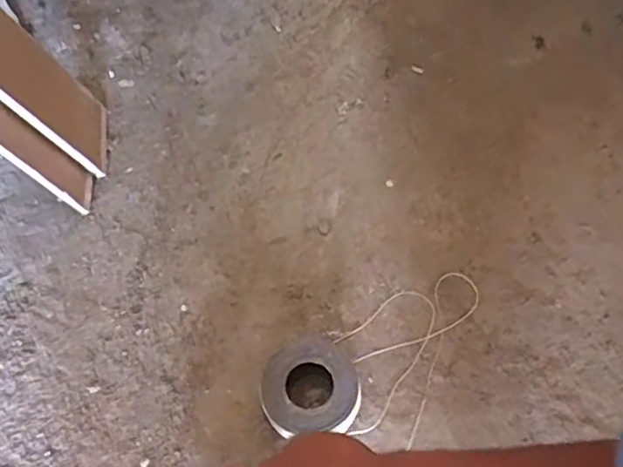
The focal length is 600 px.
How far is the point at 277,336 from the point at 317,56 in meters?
0.368

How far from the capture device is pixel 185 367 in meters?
0.571

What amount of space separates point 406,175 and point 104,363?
1.197 feet

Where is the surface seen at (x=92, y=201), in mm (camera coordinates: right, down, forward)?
(-240, -35, 657)

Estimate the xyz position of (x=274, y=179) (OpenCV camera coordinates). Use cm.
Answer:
(-4.1, -6.1, 67.1)

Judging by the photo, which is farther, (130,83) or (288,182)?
(130,83)

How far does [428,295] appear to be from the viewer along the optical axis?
23.28 inches

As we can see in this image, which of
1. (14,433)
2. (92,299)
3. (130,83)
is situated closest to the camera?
(14,433)

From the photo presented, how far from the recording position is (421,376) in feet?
1.811

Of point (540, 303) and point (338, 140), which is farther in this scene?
point (338, 140)

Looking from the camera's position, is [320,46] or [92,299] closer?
[92,299]

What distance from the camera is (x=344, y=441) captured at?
386mm

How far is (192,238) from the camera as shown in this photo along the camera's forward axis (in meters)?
0.636

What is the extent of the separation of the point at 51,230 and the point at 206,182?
0.172m

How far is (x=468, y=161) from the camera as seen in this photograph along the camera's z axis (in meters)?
0.670

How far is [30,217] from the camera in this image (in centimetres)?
65.5

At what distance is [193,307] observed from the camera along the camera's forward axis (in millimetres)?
600

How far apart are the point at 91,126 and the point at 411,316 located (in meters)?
0.406

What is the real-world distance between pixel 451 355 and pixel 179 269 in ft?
0.929

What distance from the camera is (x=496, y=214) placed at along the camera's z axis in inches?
24.95

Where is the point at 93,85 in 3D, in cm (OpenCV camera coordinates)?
(-26.6, -18.1, 73.6)

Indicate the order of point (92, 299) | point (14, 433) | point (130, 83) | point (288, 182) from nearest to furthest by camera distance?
point (14, 433)
point (92, 299)
point (288, 182)
point (130, 83)

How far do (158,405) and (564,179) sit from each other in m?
0.478
